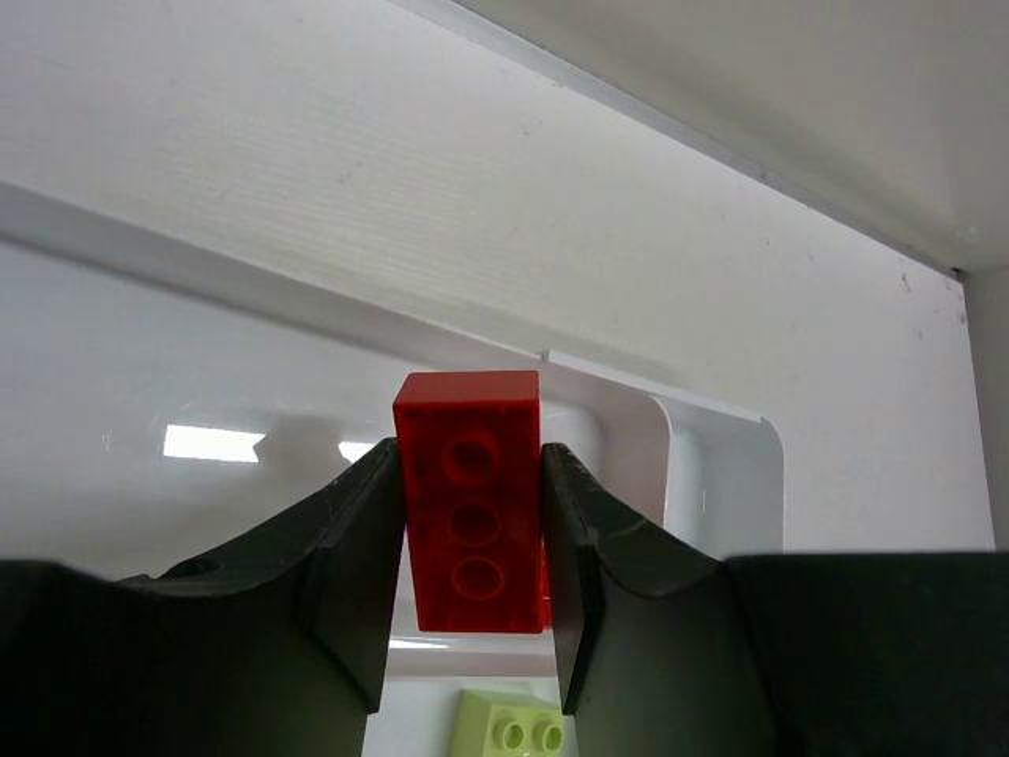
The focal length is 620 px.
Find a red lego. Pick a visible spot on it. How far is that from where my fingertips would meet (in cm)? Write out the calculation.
Where the fingertips would meet: pixel (483, 454), depth ≈ 14.9 cm
Red lego: pixel (467, 426), depth ≈ 13.3 cm
Forward = object depth - fingertip depth = 13.3 - 14.9 = -1.6 cm
Right of the fingertips ≈ -0.3 cm
Down from the fingertips ≈ -0.8 cm
Total distance = sqrt(forward^2 + right^2 + down^2) = sqrt((-1.6)^2 + (-0.3)^2 + (-0.8)^2) = 1.8 cm
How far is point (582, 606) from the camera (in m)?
0.08
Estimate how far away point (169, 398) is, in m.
0.17
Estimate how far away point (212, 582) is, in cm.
6.6
